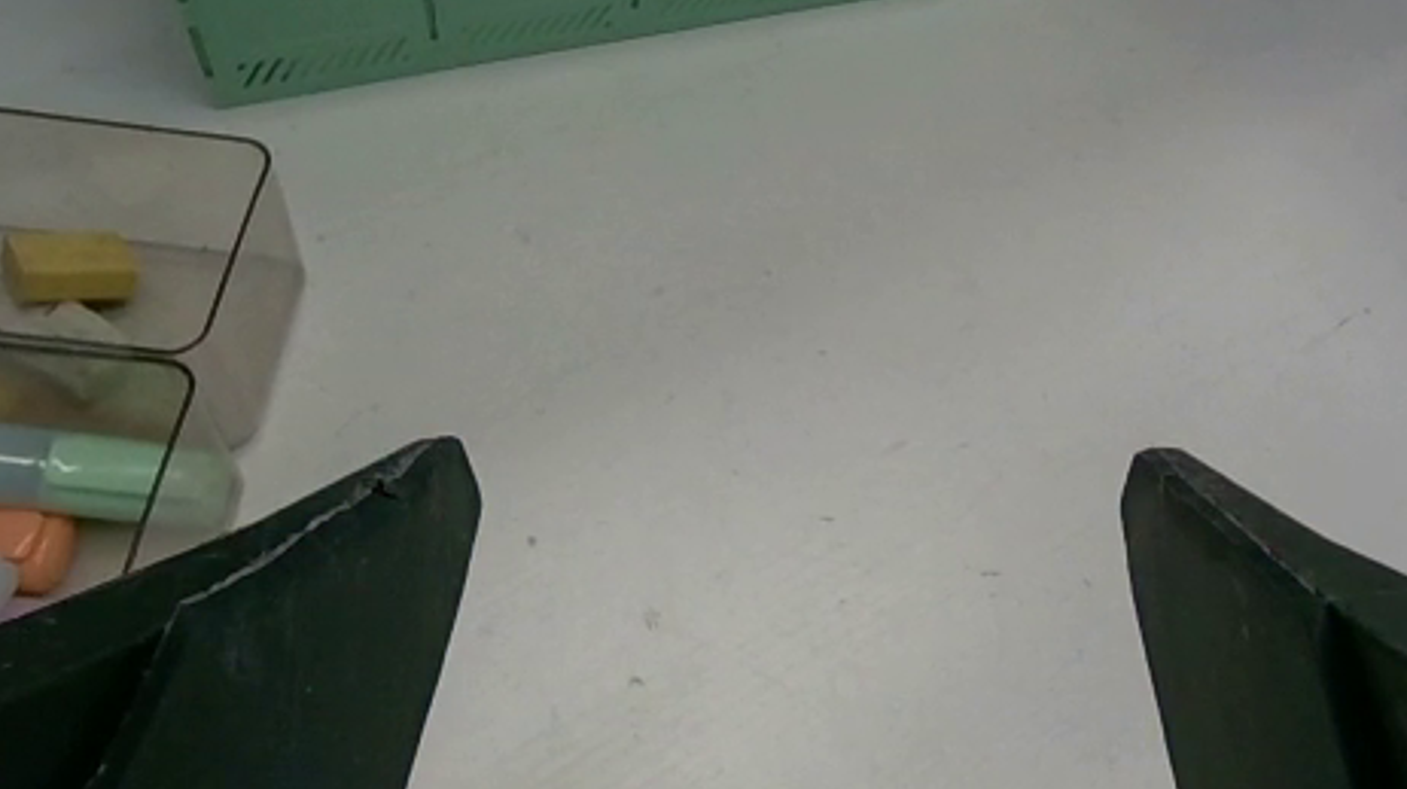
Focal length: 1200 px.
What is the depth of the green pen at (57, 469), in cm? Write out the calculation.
Physical size ≈ 2.3 cm
Opposite edges: (53, 513), (62, 431)
Apparent size = √((62 − 53)² + (513 − 431)²) = 82 px
Depth = focal length × physical size / apparent size = 1200 × 2.3 / 82 = 33.7 cm
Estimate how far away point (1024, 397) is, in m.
0.435
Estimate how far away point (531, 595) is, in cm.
36.4
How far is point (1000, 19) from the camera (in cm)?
54.3
